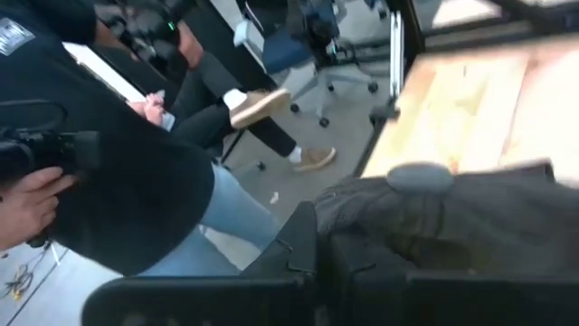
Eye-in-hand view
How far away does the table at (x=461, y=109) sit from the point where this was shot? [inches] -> 19.7 inches
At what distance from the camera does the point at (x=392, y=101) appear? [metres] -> 0.603 metres
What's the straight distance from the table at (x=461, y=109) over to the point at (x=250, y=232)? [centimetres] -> 81.9 centimetres
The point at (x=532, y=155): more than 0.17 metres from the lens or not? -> Yes
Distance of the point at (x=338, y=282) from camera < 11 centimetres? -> Yes
